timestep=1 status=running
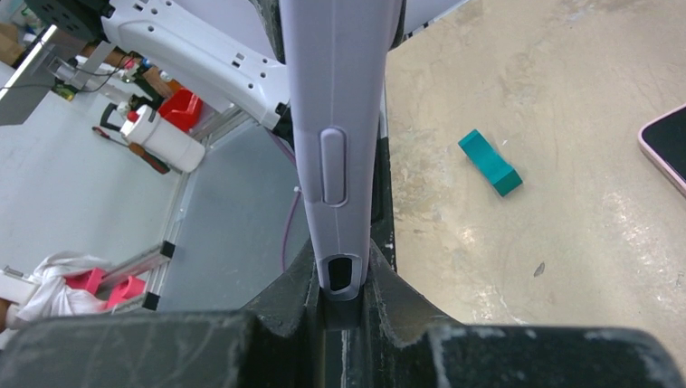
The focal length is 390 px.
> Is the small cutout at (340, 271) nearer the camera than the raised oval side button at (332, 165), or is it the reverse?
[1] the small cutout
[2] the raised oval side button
2
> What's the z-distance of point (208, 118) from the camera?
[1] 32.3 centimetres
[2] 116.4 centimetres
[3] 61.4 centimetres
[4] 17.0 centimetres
2
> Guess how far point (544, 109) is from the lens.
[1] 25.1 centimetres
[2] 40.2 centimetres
2
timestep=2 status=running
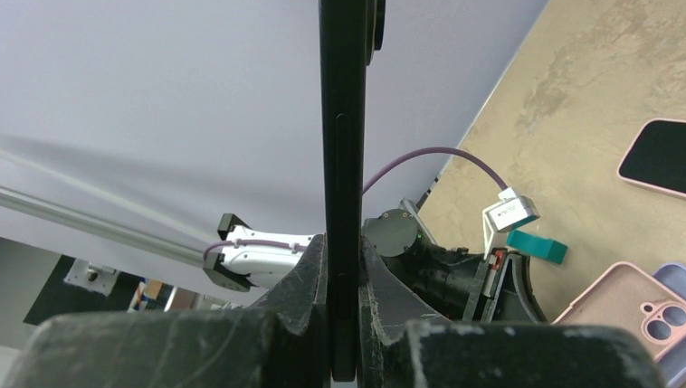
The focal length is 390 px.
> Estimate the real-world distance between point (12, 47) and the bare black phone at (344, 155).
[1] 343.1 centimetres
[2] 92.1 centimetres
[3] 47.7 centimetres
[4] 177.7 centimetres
2
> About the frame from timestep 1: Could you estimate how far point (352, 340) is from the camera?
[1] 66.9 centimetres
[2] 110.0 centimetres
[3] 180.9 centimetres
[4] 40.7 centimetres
4
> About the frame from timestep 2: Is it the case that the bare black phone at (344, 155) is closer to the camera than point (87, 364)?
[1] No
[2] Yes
1
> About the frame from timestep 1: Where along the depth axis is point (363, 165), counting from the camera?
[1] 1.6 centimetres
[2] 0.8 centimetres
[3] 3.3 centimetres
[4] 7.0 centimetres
4
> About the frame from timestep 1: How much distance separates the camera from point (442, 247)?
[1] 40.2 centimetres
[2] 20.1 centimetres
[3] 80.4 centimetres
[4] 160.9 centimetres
1
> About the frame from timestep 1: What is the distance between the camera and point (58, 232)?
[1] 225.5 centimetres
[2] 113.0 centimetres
1
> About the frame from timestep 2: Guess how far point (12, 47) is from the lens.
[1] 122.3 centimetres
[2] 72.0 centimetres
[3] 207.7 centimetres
2
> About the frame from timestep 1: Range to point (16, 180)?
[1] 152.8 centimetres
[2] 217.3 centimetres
2
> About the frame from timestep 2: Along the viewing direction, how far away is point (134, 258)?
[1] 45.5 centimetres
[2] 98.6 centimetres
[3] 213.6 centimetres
2
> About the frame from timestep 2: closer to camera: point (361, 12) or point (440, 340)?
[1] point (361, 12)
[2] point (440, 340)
2
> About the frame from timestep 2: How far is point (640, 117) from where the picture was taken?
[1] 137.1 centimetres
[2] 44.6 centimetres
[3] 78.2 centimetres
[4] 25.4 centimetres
2
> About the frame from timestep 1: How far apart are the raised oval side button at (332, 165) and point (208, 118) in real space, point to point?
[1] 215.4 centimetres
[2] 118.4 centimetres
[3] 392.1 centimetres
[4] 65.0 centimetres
2
